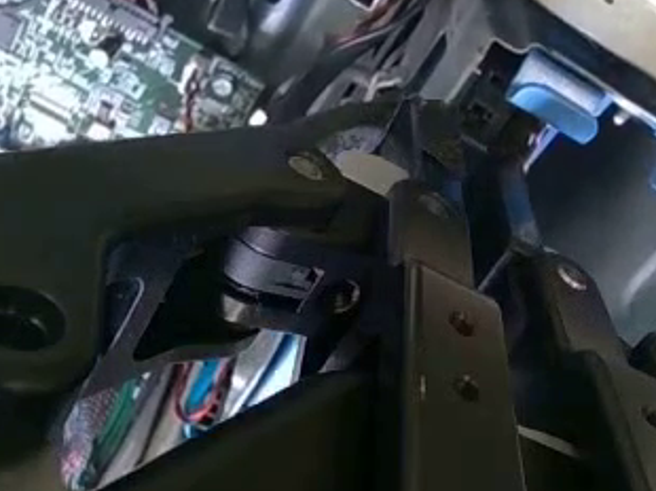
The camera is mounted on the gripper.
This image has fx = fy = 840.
Input: Depth of the surface at (536, 119) from the viewer in inches?
Output: About 5.8 inches.
Input: Say the depth of the surface at (375, 174). Measure in inches.
Output: About 4.8 inches.
Input: Compare the surface at (481, 174) with the surface at (293, 447): which one is closer to the camera?
Output: The surface at (293, 447).
Input: What's the z-distance of the surface at (77, 24) from the camera in inches?
Output: About 11.3 inches.
Input: For this image, determine the depth of the surface at (206, 409). Measure in inches.
Output: About 9.7 inches.
